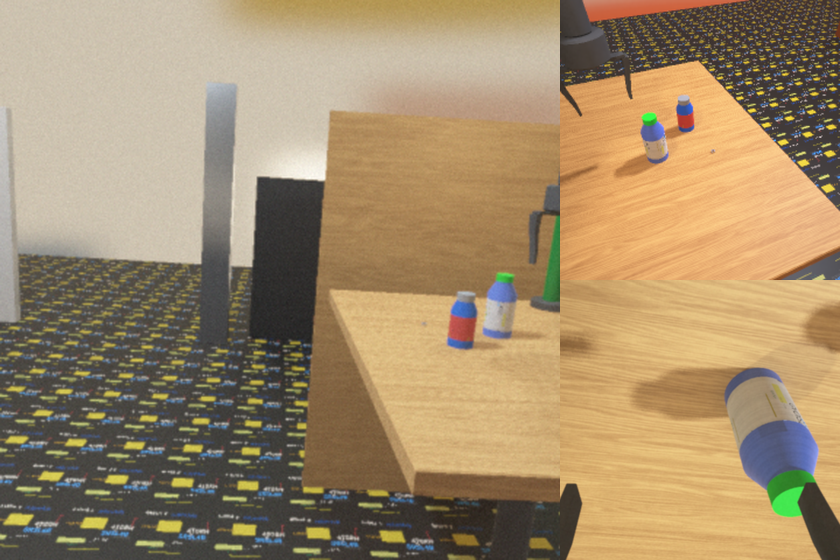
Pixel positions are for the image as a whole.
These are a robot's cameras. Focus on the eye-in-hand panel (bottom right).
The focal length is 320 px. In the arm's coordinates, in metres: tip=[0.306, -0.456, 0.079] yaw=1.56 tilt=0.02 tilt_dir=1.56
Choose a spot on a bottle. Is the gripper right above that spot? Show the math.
Bottle: at (771, 437)
Going straight down, the gripper lands at: (676, 345)
Gap right in the picture ≈ 0.057 m
Gap up in the picture ≈ -0.023 m
Picture right, in the arm's axes = (cos(yaw), sin(yaw)) = (cos(1.56), sin(1.56)) = (0.011, 1.000)
Picture up, in the arm's axes = (-sin(yaw), cos(yaw)) = (-1.000, 0.011)
Move = gap right × picture right + gap up × picture up = 0.057 × (0.011, 1.000) + (-0.023) × (-1.000, 0.011) = (0.024, 0.057) m
New position = tip + move = (0.306, -0.456) + (0.024, 0.057) = (0.330, -0.399) m
Distance to move = √(0.024² + 0.057²) = 0.062 m
Lined up (within 0.02 m)? 0.062 ≥ 0.02, so no
